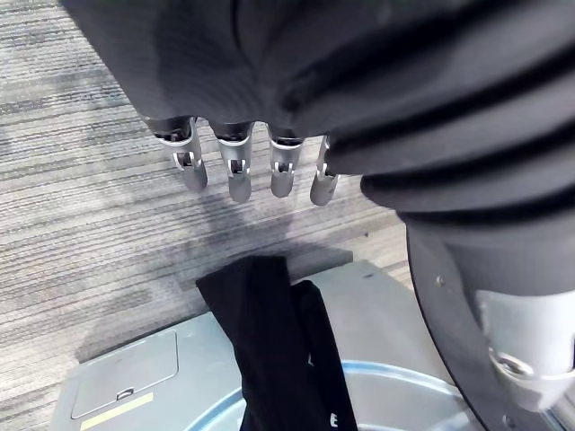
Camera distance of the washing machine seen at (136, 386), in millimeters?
357 millimeters
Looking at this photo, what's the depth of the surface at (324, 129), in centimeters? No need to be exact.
7 centimeters
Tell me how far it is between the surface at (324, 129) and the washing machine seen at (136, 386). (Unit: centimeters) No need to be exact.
43 centimeters
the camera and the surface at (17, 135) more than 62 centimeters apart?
no
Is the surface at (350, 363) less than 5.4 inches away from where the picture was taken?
no
